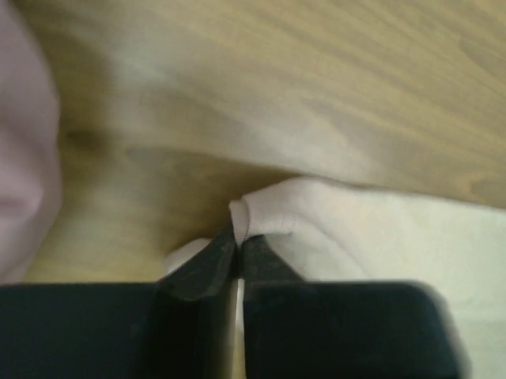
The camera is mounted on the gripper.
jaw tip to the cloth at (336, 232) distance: 5.1 inches
